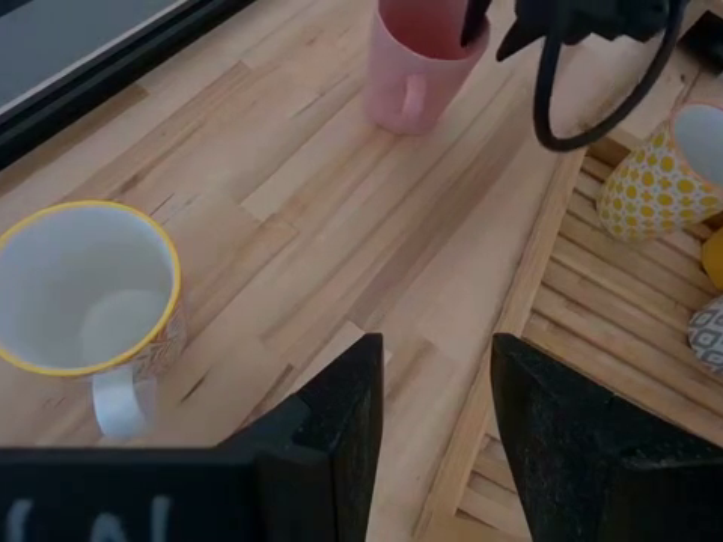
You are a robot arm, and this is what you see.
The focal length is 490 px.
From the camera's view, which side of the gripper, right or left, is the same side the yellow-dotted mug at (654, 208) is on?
right
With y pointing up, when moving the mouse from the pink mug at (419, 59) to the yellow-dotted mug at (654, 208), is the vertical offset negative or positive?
negative
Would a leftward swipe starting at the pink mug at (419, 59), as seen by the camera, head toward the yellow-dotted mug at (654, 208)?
no
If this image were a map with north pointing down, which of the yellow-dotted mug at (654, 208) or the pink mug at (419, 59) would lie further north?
the yellow-dotted mug
